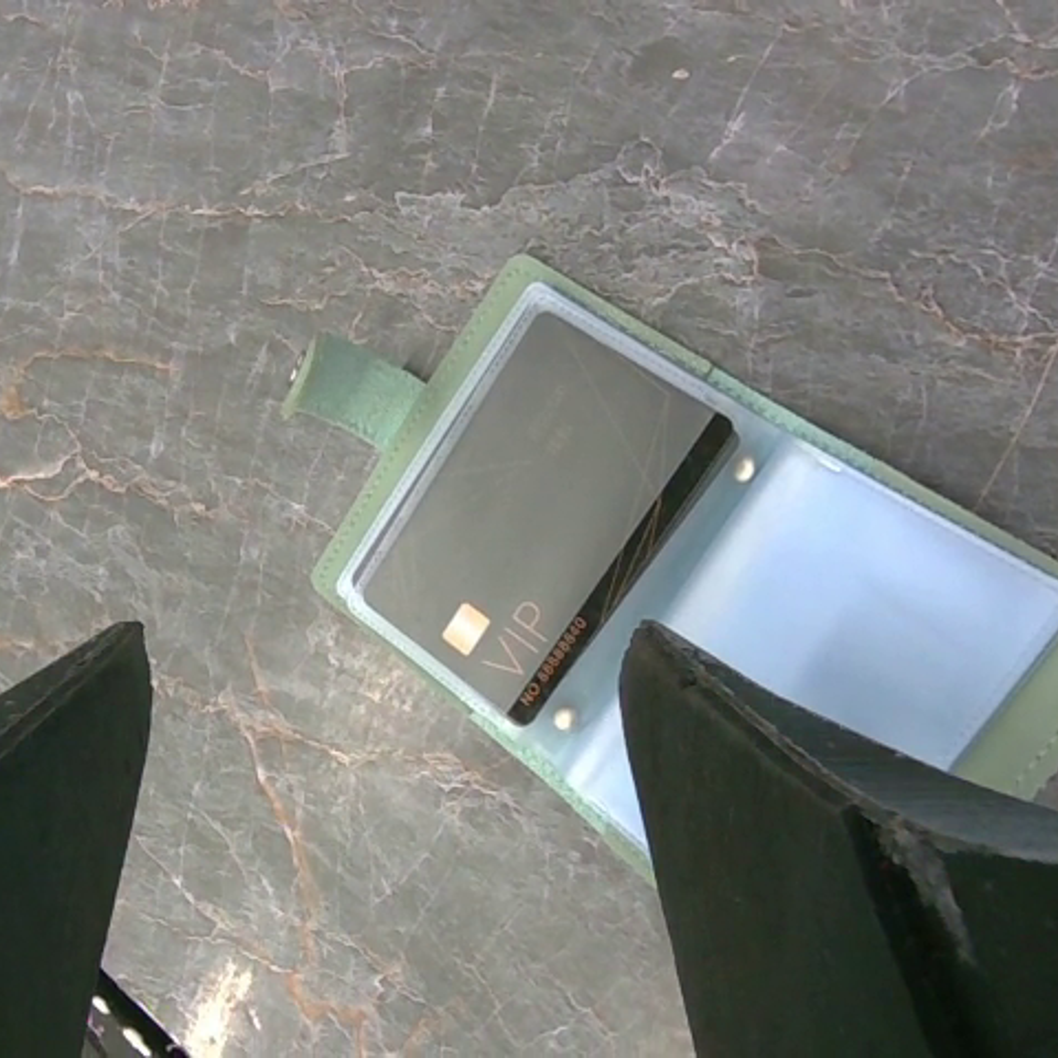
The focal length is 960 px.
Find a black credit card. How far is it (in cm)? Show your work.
Position in the image: (583, 452)
Edges: (433, 655), (642, 365)
Size in the image = sqrt((642 - 433)^2 + (655 - 365)^2) = 357 px
Physical size: about 8.5 cm
Depth = focal length * physical size / size in the image = 960 * 8.5 / 357 = 22.9 cm
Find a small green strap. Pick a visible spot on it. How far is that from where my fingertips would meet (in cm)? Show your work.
Where the fingertips would meet: at (384, 639), depth: about 15.0 cm
Small green strap: at (355, 391), depth: about 24.6 cm
Ahead = object depth - fingertip depth = 24.6 - 15.0 = 9.6 cm
Right of the fingertips: about -0.8 cm
Down from the fingertips: about -5.3 cm
Total distance = sqrt(ahead^2 + right^2 + down^2) = sqrt(9.6^2 + (-0.8)^2 + (-5.3)^2) = 11.0 cm
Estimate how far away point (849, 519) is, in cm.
19.6
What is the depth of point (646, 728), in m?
0.135
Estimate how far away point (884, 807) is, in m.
0.076
